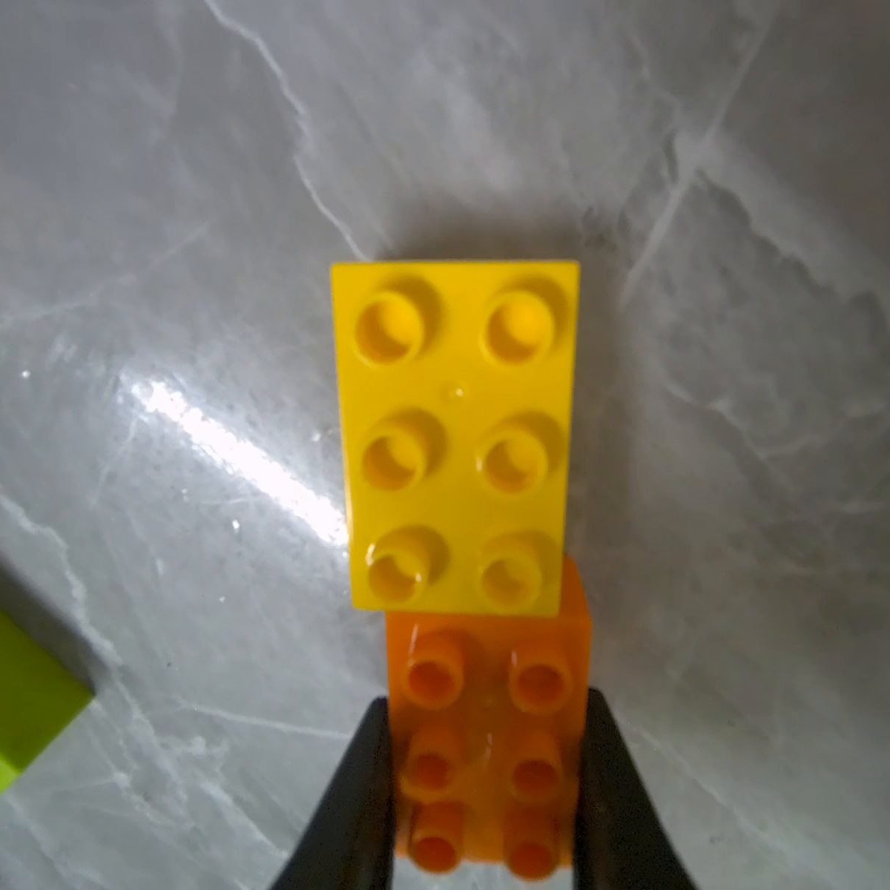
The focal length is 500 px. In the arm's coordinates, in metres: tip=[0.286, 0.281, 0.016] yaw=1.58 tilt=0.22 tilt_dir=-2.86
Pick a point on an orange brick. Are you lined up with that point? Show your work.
Orange brick: at (486, 675)
Spot straight below the gripper: (458, 728)
Offset right in the image ≈ 0.005 m
Offset up in the image ≈ 0.020 m
Image right, in the arm's axes = (cos(yaw), sin(yaw)) = (cos(1.58), sin(1.58)) = (-0.009, 1.000)
Image up, in the arm's axes = (-sin(yaw), cos(yaw)) = (-1.000, -0.009)
Move = offset right × image right + offset up × image up = 0.005 × (-0.009, 1.000) + 0.020 × (-1.000, -0.009) = (-0.020, 0.005) m
New position = tip + move = (0.286, 0.281) + (-0.020, 0.005) = (0.266, 0.286) m
Length of the move = √((-0.020)² + 0.005²) = 0.021 m
Lined up (within 0.02 m)? 0.021 ≥ 0.02, so no
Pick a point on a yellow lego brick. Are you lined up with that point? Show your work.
Yellow lego brick: at (452, 335)
Spot straight below the gripper: (458, 728)
Offset right in the image ≈ 0.000 m
Offset up in the image ≈ 0.069 m
Image right, in the arm's axes = (cos(yaw), sin(yaw)) = (cos(1.58), sin(1.58)) = (-0.009, 1.000)
Image up, in the arm's axes = (-sin(yaw), cos(yaw)) = (-1.000, -0.009)
Move = offset right × image right + offset up × image up = 0.000 × (-0.009, 1.000) + 0.069 × (-1.000, -0.009) = (-0.069, -0.001) m
New position = tip + move = (0.286, 0.281) + (-0.069, -0.001) = (0.217, 0.280) m
Length of the move = √((-0.069)² + (-0.001)²) = 0.069 m
Lined up (within 0.02 m)? 0.069 ≥ 0.02, so no
